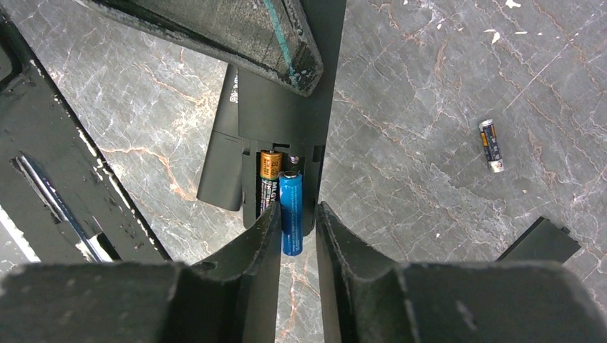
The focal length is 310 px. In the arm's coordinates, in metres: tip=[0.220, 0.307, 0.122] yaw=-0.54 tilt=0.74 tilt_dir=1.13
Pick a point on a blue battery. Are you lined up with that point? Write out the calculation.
Blue battery: pixel (291, 204)
Where the gripper would land if it went straight down: (298, 207)
Offset right in the image: about -0.003 m
Offset up in the image: about 0.004 m
Image right, in the arm's axes = (cos(yaw), sin(yaw)) = (cos(-0.54), sin(-0.54)) = (0.858, -0.514)
Image up, in the arm's axes = (-sin(yaw), cos(yaw)) = (0.514, 0.858)
Move = offset right * image right + offset up * image up = -0.003 * (0.858, -0.514) + 0.004 * (0.514, 0.858) = (-0.001, 0.005) m
New position = tip + move = (0.220, 0.307) + (-0.001, 0.005) = (0.219, 0.312) m
Distance to move = sqrt((-0.001)^2 + 0.005^2) = 0.005 m
Lined up (within 0.02 m)? 0.005 < 0.02, so yes
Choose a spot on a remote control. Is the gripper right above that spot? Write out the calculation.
Remote control: pixel (286, 115)
Where the gripper would land if it went straight down: (298, 207)
Offset right in the image: about -0.002 m
Offset up in the image: about 0.043 m
Image right, in the arm's axes = (cos(yaw), sin(yaw)) = (cos(-0.54), sin(-0.54)) = (0.858, -0.514)
Image up, in the arm's axes = (-sin(yaw), cos(yaw)) = (0.514, 0.858)
Move = offset right * image right + offset up * image up = -0.002 * (0.858, -0.514) + 0.043 * (0.514, 0.858) = (0.020, 0.038) m
New position = tip + move = (0.220, 0.307) + (0.020, 0.038) = (0.240, 0.345) m
Distance to move = sqrt(0.020^2 + 0.038^2) = 0.043 m
Lined up (within 0.02 m)? 0.043 >= 0.02, so no
